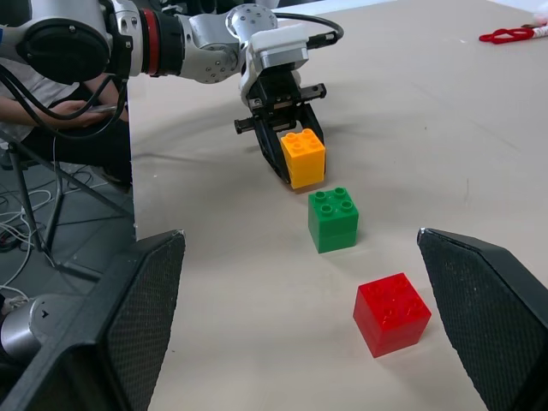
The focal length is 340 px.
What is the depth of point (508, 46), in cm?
52.8
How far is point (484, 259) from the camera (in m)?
0.07
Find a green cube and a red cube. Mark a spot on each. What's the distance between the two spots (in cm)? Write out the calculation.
Green cube: at (334, 214), depth ≈ 24.5 cm
Red cube: at (392, 316), depth ≈ 18.4 cm
Offset in the image plane ≈ 5.8 cm
Depth offset = 24.5 - 18.4 = 6.1 cm
Total distance = sqrt(offset in the image plane^2 + depth offset^2) = sqrt(5.8^2 + 6.1^2) = 8.4 cm
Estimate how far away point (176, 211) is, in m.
0.32
